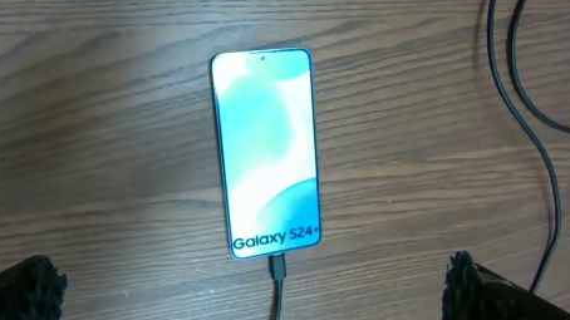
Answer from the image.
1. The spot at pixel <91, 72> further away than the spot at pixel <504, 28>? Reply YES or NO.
NO.
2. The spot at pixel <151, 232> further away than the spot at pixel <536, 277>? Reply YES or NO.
NO.
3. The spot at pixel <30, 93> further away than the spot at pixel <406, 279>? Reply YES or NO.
NO.
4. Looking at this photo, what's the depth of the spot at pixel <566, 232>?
442 mm.
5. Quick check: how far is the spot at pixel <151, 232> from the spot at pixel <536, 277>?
387 mm.
